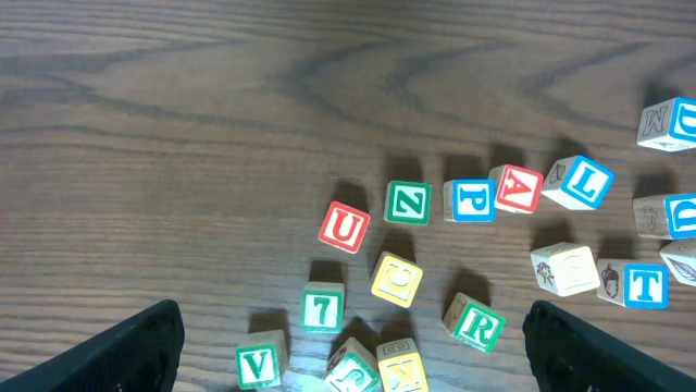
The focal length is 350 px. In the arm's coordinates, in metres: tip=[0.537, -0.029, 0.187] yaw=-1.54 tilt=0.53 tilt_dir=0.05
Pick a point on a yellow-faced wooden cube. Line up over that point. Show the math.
Yellow-faced wooden cube: at (397, 273)
Where the gripper would land: (350, 255)
Error right in the picture ≈ 0.035 m
Error up in the picture ≈ -0.010 m
Picture right, in the arm's axes = (cos(yaw), sin(yaw)) = (cos(-1.54), sin(-1.54)) = (0.031, -1.000)
Picture up, in the arm's axes = (-sin(yaw), cos(yaw)) = (1.000, 0.031)
Move = error right × picture right + error up × picture up = 0.035 × (0.031, -1.000) + (-0.010) × (1.000, 0.031) = (-0.009, -0.035) m
Goal = tip + move = (0.537, -0.029) + (-0.009, -0.035) = (0.528, -0.064) m
Distance to move = √((-0.009)² + (-0.035)²) = 0.036 m
Lined up before the move (within 0.02 m)? 0.036 ≥ 0.02, so no
